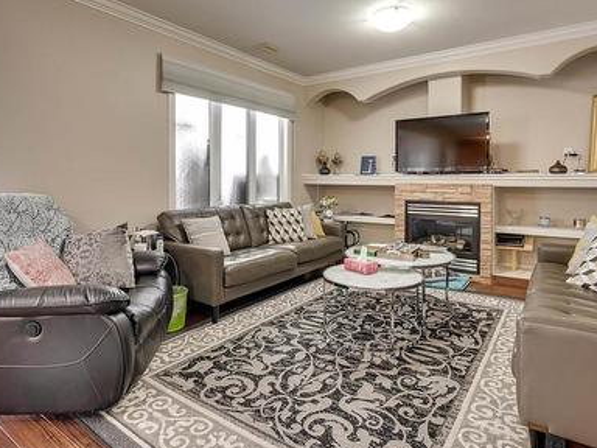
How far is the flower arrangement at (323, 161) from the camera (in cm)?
600.8
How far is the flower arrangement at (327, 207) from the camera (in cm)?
532.8
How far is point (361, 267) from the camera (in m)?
2.889
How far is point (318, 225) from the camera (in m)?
4.740
